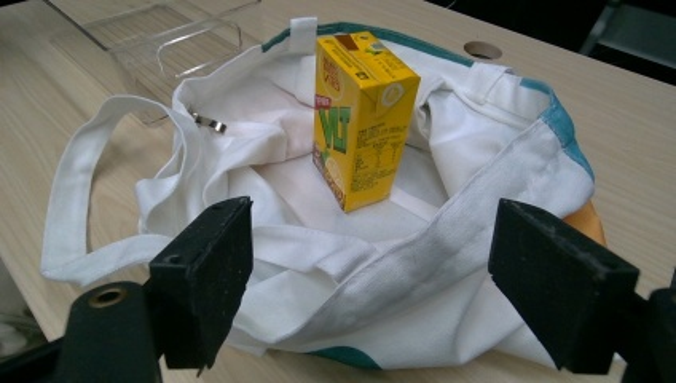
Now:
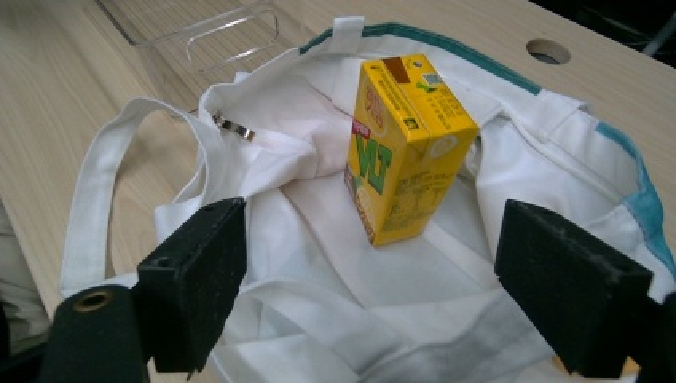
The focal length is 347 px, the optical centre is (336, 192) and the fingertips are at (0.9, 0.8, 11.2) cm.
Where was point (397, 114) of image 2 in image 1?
[350, 70]
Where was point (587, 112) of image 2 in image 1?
[512, 74]
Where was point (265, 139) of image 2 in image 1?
[236, 129]
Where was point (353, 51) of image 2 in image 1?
[310, 50]
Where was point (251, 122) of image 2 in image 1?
[221, 117]
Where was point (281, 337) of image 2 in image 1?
[268, 278]
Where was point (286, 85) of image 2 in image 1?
[251, 86]
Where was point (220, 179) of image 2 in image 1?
[197, 161]
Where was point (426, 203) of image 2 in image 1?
[387, 160]
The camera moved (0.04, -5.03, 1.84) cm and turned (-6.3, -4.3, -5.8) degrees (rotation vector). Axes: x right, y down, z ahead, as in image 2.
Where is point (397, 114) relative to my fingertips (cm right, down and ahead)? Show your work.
In image 1: (350, 70)
Lens distortion: small
Corrected for the turn = (350, 70) rotated by (6.3, 4.3, 5.8) degrees = (392, 28)
Disparity in y = 28 − 114 = -86 px
Pixels from centre = 28 − 192 = -164 px
Depth = (focal length × move down − pixels from centre × move ahead) / disparity = (347 × (-5.03) − (-164) × 1.84) / (-86) = (-1745.41 − (-301.76)) / (-86) = -1443.65 / (-86) = 16.8 cm
Right of the camera = (x − centre x) × depth / focal length = (397 − 336) × 16.8 / 347 = 3.0 cm
Down from the camera = (y − centre y) × depth / focal length = (114 − 192) × 16.8 / 347 = -3.8 cm
Offset = (right, down, depth) − fingertips = (3.0, -3.8, 16.8) − (0.9, 0.8, 11.2) = (2.1, -4.6, 5.6) cm
If I closed now, would that point be between the fingertips? no
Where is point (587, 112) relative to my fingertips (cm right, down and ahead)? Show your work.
In image 1: (512, 74)
Lens distortion: small
Corrected for the turn = (512, 74) rotated by (6.3, 4.3, 5.8) degrees = (569, 45)
Disparity in y = 45 − 112 = -67 px
Pixels from centre = 45 − 192 = -147 px
Depth = (focal length × move down − pixels from centre × move ahead) / disparity = (347 × (-5.03) − (-147) × 1.84) / (-67) = (-1745.41 − (-270.48)) / (-67) = -1474.93 / (-67) = 22.0 cm
Right of the camera ≈ 16.0 cm
Down from the camera ≈ -5.2 cm
Offset = (right, down, depth) − fingertips = (16.0, -5.2, 22.0) − (0.9, 0.8, 11.2) = (15.1, -6.0, 10.8) cm
If I closed now, would that point be between the fingertips? no
